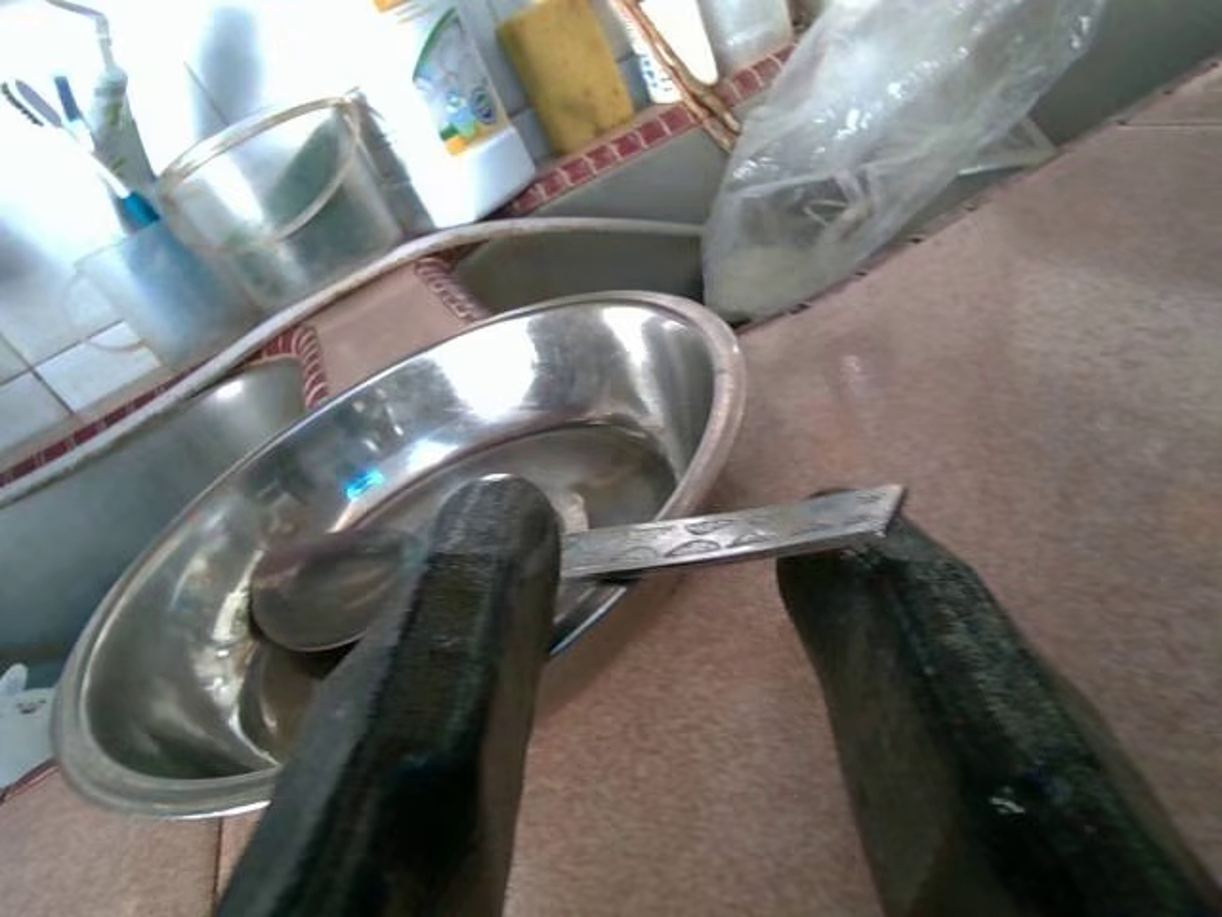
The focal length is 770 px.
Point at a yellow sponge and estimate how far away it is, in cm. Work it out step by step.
Position in the image: (558, 48)
Opposite edges: (526, 91), (610, 49)
Size in pixels = √((610 - 526)² + (91 - 49)²) = 94 px
Actual size ≈ 6.6 cm
Distance from the camera = focal length · actual size / size in pixels = 770 · 6.6 / 94 = 54.1 cm
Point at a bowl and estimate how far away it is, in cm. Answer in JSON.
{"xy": [604, 396], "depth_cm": 19.7}
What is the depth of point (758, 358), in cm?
20.3
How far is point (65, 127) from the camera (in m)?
0.400
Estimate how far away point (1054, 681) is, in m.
0.062
